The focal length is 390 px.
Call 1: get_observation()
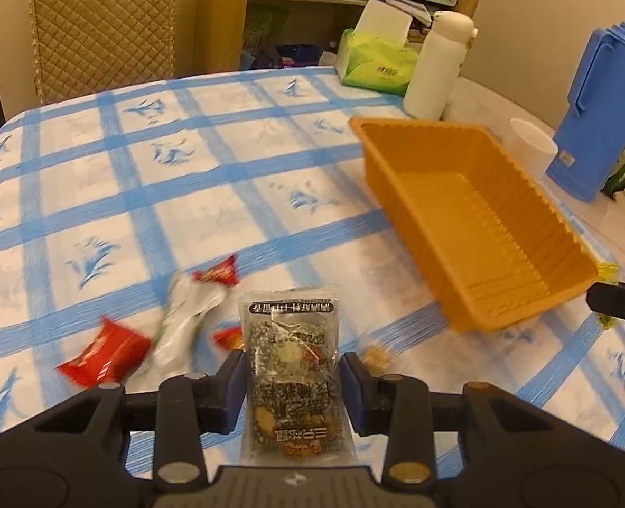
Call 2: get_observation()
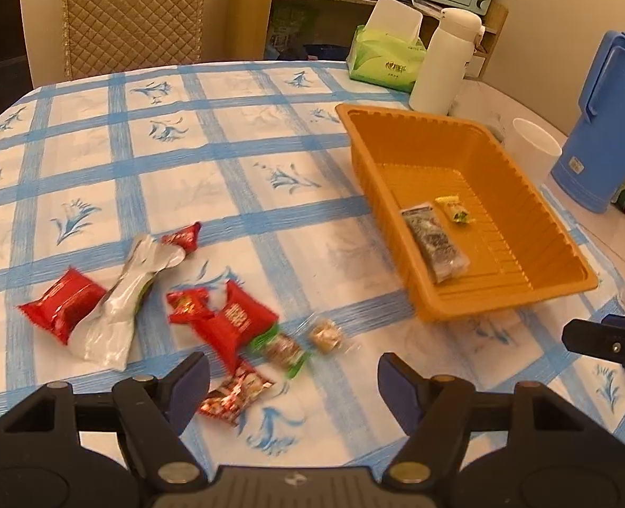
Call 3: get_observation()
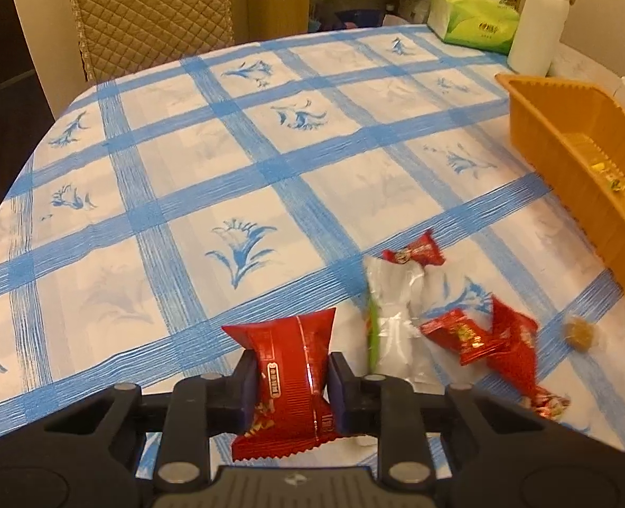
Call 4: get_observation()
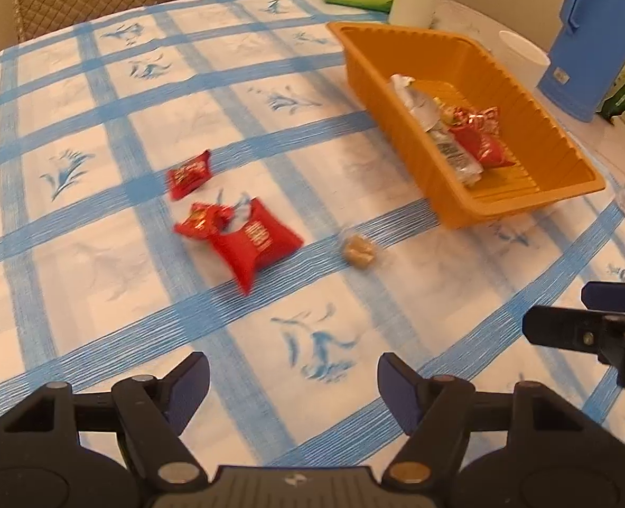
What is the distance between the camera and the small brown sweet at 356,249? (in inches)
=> About 11 in
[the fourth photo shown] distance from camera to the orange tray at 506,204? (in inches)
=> About 10 in
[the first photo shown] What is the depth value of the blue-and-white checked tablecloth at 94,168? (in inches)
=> About 15 in
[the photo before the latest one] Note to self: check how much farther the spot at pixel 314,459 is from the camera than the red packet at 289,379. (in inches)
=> About 2 in
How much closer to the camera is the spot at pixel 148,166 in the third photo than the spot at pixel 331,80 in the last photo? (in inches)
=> 4 in
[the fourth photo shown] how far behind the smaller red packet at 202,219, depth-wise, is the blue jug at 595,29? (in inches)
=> About 6 in
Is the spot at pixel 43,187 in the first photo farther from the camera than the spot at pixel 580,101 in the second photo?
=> No
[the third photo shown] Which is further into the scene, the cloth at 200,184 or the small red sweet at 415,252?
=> The cloth
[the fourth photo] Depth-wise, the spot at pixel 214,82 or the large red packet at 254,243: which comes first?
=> The large red packet at 254,243
